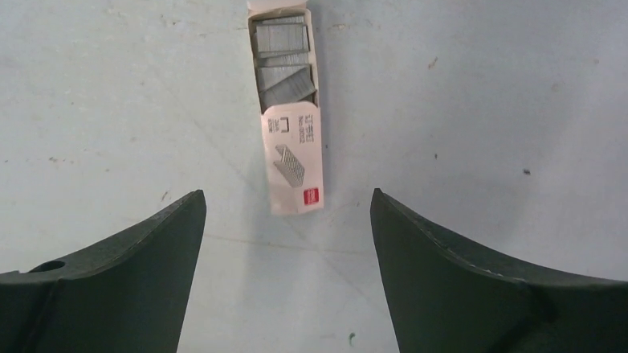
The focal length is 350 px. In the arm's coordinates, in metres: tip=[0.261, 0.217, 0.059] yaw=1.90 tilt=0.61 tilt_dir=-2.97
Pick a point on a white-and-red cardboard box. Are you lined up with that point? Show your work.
White-and-red cardboard box: at (291, 120)
Where the gripper would land if lowered straight down: (280, 178)
Gap right in the image ≈ 0.005 m
Gap up in the image ≈ 0.030 m
Image right, in the arm's axes = (cos(yaw), sin(yaw)) = (cos(1.90), sin(1.90)) = (-0.323, 0.946)
Image up, in the arm's axes = (-sin(yaw), cos(yaw)) = (-0.946, -0.323)
Move = gap right × image right + gap up × image up = 0.005 × (-0.323, 0.946) + 0.030 × (-0.946, -0.323) = (-0.030, -0.005) m
Goal = tip + move = (0.261, 0.217) + (-0.030, -0.005) = (0.231, 0.212) m
Length of the move = √((-0.030)² + (-0.005)²) = 0.030 m
Lined up (within 0.02 m)? 0.030 ≥ 0.02, so no
